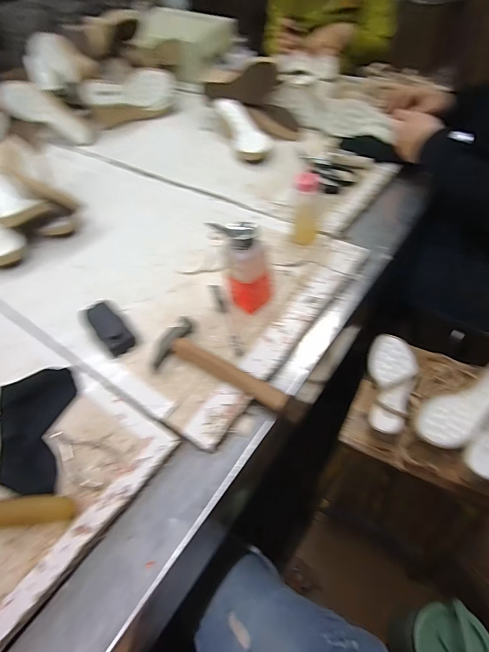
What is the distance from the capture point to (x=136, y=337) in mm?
562

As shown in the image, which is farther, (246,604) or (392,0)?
(392,0)

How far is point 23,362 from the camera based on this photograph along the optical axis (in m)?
0.561

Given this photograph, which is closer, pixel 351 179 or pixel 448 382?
pixel 448 382

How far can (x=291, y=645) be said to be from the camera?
1.408ft

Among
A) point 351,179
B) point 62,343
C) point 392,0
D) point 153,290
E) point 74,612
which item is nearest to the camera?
point 74,612

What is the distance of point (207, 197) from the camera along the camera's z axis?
0.804 metres

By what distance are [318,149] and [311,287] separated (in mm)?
422

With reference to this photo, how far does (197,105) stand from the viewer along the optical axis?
1.080 m

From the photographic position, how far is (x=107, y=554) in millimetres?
379

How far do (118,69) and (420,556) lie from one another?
5.044ft

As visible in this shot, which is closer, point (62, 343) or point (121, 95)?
point (62, 343)

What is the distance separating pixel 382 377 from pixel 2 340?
2.185ft

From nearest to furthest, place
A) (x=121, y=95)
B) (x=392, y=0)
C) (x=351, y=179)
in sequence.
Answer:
1. (x=351, y=179)
2. (x=121, y=95)
3. (x=392, y=0)

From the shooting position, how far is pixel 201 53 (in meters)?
1.168

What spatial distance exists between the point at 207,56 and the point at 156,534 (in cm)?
132.1

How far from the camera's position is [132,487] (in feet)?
1.346

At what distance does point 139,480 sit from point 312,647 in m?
0.305

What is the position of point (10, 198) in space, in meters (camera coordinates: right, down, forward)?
(-0.475, -0.256, 0.770)

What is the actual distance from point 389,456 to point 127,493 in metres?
0.432

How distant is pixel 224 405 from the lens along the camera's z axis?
0.465 metres

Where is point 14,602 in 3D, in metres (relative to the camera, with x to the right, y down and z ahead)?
(-0.224, 0.271, 0.346)

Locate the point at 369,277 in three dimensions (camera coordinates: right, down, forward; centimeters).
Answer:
(21.3, -8.0, 60.9)
